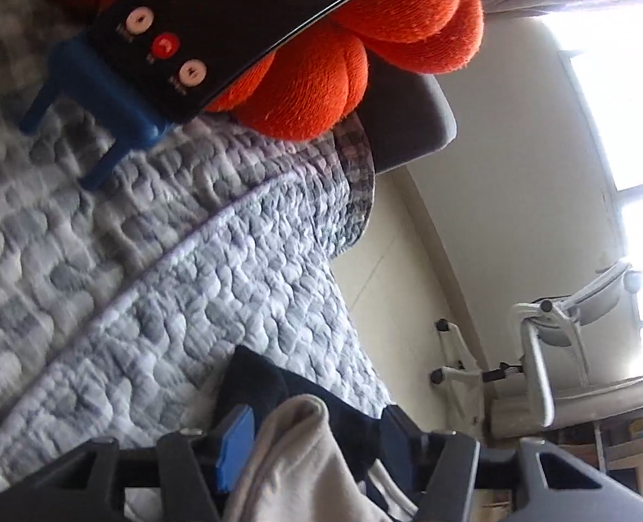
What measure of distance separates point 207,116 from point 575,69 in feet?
6.444

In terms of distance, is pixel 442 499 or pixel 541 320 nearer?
pixel 442 499

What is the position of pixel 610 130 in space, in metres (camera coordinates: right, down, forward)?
(1.425, -0.711, 1.583)

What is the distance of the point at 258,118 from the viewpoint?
295 mm

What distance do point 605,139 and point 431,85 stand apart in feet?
5.708

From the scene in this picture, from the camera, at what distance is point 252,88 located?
0.264m

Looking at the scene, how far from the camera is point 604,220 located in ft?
5.639

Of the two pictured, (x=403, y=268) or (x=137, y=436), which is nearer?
(x=137, y=436)

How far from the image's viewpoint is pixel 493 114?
5.707 feet

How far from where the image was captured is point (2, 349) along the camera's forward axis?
130mm

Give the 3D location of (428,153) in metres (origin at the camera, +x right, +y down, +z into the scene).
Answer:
(0.136, -0.141, 0.503)

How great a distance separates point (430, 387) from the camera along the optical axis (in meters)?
1.595

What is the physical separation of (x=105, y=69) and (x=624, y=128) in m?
2.212

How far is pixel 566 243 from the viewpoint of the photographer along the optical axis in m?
1.843

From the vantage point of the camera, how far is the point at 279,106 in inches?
11.46

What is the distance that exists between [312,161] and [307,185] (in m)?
0.042

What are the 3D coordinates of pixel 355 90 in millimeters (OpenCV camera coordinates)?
(34, -174, 387)

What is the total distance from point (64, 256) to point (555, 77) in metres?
2.051

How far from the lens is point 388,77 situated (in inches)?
18.63

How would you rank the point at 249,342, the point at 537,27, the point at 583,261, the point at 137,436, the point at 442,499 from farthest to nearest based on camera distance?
the point at 583,261
the point at 537,27
the point at 249,342
the point at 137,436
the point at 442,499

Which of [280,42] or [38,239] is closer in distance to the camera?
[38,239]

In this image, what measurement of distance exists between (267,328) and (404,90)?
1.212 ft

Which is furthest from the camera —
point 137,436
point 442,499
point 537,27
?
point 537,27
